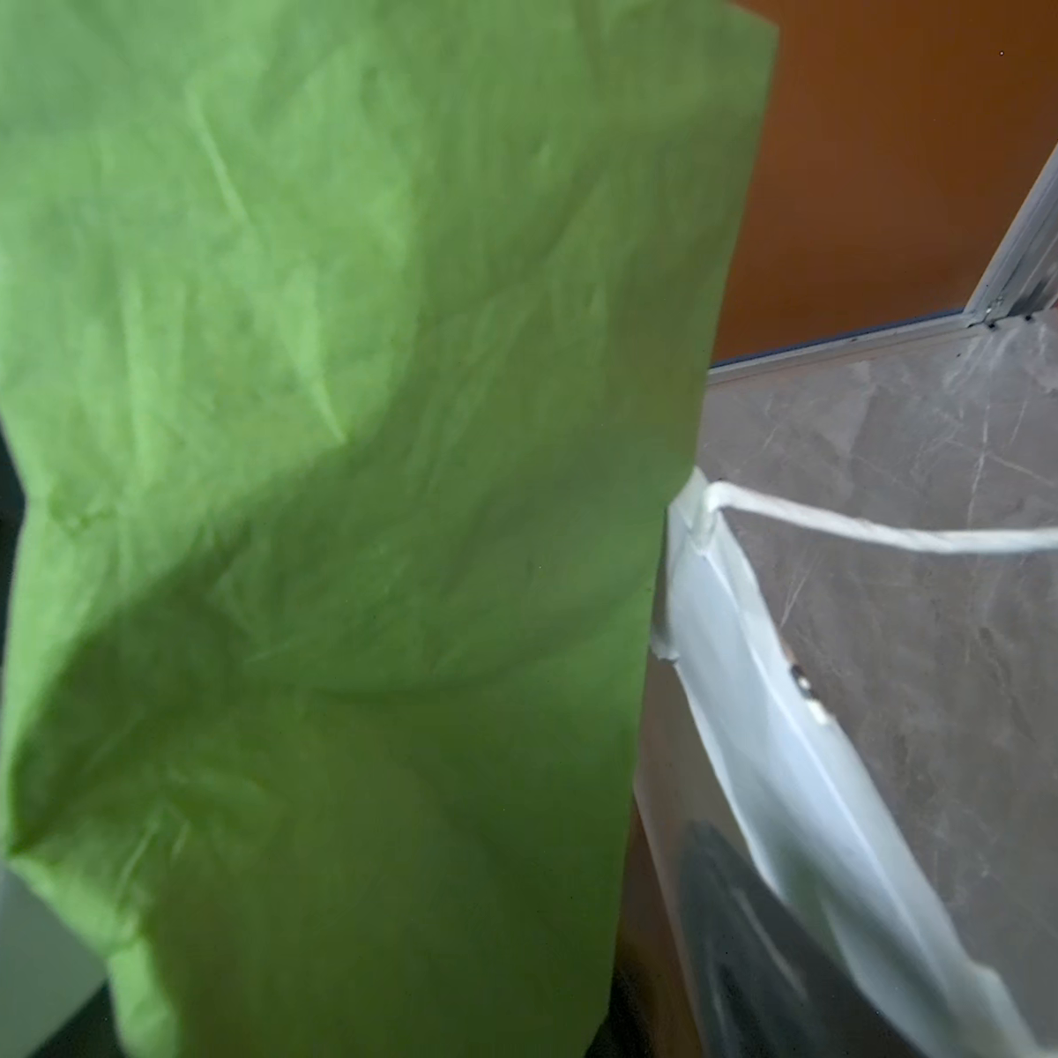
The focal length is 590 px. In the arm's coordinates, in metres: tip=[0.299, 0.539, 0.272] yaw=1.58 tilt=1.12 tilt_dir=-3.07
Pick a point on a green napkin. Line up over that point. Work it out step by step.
Green napkin: at (352, 236)
Going straight down, the gripper lands at: (549, 952)
Offset right in the image: about -0.003 m
Offset up in the image: about 0.038 m
Image right, in the arm's axes = (cos(yaw), sin(yaw)) = (cos(1.58), sin(1.58)) = (-0.009, 1.000)
Image up, in the arm's axes = (-sin(yaw), cos(yaw)) = (-1.000, -0.009)
Move = offset right * image right + offset up * image up = -0.003 * (-0.009, 1.000) + 0.038 * (-1.000, -0.009) = (-0.038, -0.003) m
New position = tip + move = (0.299, 0.539) + (-0.038, -0.003) = (0.261, 0.536) m
Distance to move = sqrt((-0.038)^2 + (-0.003)^2) = 0.038 m
Already lined up (within 0.02 m)? 0.038 >= 0.02, so no
